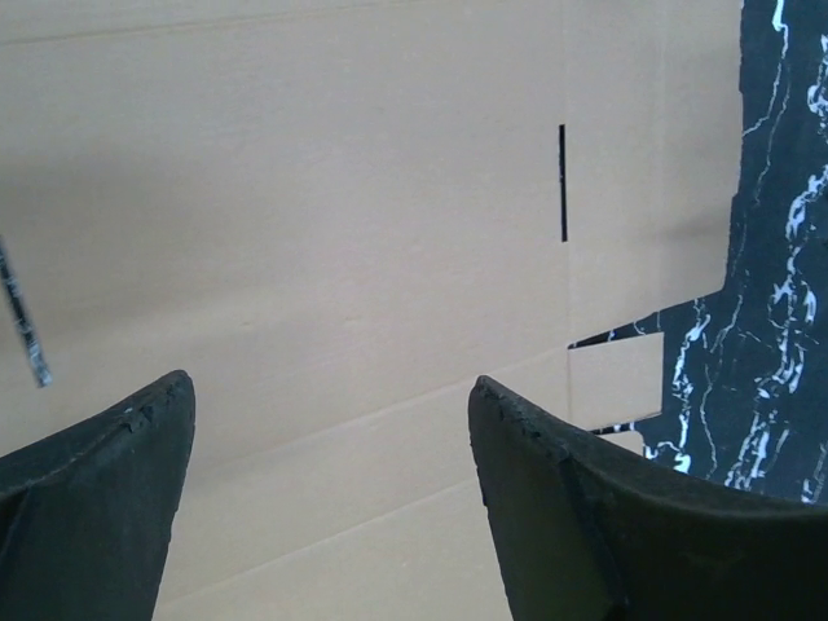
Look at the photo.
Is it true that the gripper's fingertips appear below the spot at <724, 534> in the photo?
nope
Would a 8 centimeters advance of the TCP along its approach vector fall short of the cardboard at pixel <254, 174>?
yep
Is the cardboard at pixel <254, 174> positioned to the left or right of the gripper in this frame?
left
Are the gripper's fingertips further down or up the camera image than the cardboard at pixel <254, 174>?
down
